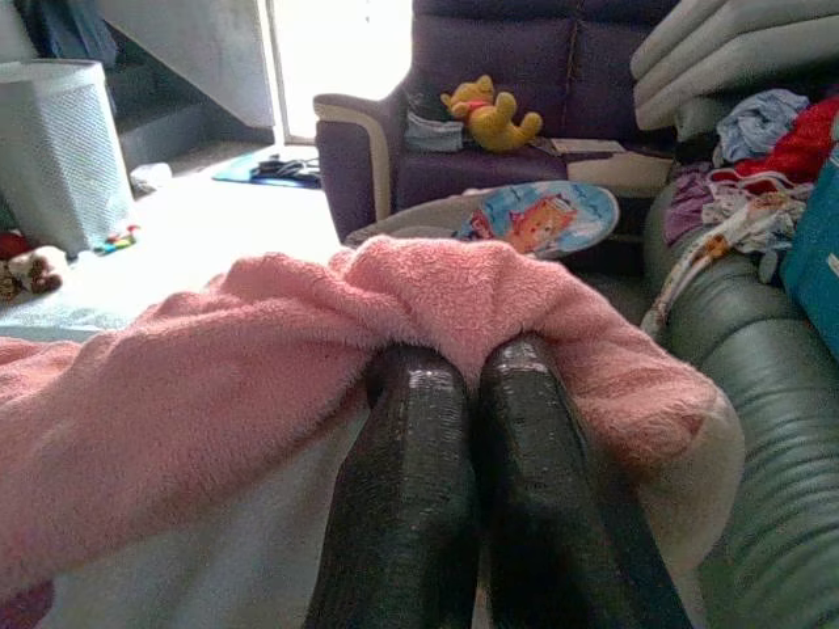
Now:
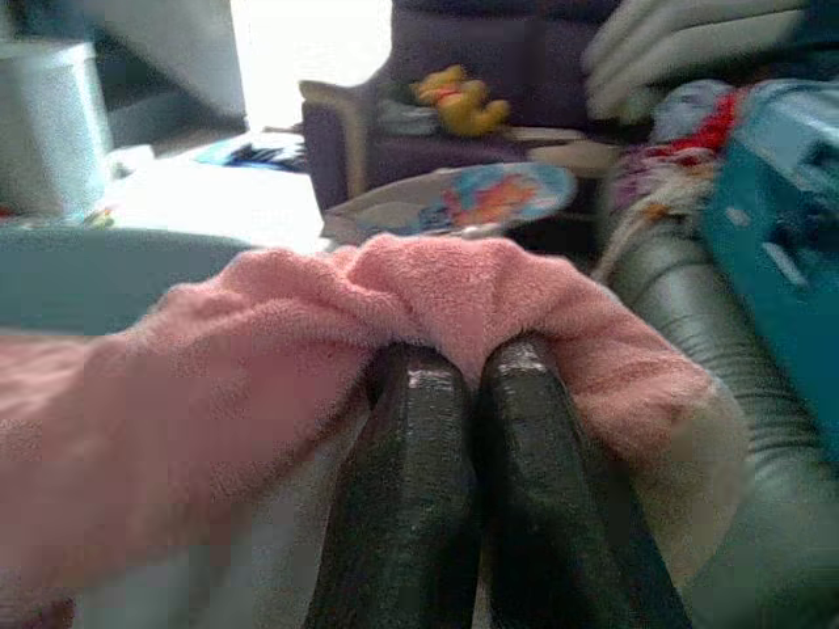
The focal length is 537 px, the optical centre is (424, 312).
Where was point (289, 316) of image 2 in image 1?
moved
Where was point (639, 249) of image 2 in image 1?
[703, 292]
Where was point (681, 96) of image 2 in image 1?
[750, 109]
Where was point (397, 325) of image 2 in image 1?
moved
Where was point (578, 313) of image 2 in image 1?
moved
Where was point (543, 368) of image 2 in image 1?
on the gripper
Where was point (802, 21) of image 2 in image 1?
out of view
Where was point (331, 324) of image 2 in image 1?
moved
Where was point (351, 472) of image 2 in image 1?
on the gripper
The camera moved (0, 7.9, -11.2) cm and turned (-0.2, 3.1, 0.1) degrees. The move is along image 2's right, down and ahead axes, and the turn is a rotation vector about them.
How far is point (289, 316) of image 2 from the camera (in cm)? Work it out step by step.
Match in image 1: it moved, so can't triangulate
Estimated depth ~ 9.5 cm
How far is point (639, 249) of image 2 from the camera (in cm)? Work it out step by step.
Match in image 1: (703, 292)
Lens distortion: small
With the camera's turn undone = (703, 292) rotated by (0.2, -3.1, -0.1) degrees = (667, 290)
Disparity in y = 290 - 249 = 41 px
Pixels from centre = 290 - 312 = -22 px
Depth = (focal length * move down - pixels from centre * move ahead) / disparity = (537 * 7.9 - (-22) * (-11.2)) / 41 = (4242.3 - 246.4) / 41 = 3995.9 / 41 = 97.5 cm
